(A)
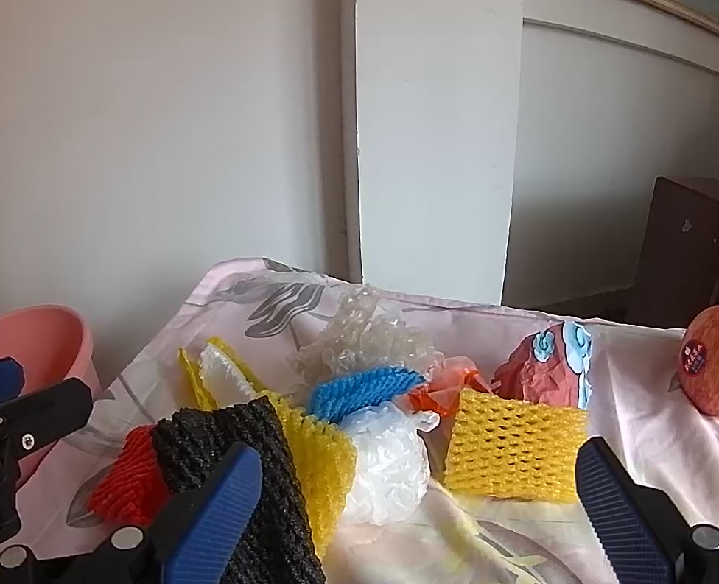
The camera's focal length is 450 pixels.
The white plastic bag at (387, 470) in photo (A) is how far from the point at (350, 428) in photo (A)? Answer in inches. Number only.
1.1
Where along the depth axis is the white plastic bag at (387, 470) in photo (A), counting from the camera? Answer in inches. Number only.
8.0
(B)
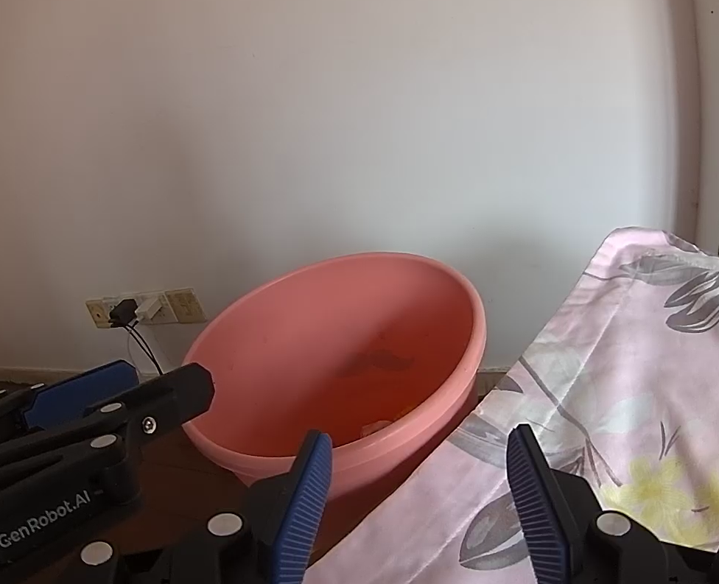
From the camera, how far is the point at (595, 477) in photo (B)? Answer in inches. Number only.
7.4
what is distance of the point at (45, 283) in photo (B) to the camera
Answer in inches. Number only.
45.2
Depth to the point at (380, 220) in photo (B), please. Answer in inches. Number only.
29.8
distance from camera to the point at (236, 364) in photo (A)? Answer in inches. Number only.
12.0
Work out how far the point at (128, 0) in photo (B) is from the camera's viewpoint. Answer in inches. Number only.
24.8
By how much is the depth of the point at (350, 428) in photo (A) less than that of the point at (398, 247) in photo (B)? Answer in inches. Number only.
22.3
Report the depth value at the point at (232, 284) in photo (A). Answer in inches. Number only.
17.8
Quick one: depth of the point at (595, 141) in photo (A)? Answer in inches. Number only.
39.7
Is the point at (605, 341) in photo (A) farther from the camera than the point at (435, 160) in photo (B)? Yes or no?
no
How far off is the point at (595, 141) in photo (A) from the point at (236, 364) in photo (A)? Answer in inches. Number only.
42.3
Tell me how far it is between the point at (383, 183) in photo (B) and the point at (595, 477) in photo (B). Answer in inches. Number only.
23.6
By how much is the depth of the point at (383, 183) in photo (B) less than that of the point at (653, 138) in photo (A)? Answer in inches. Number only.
12.8
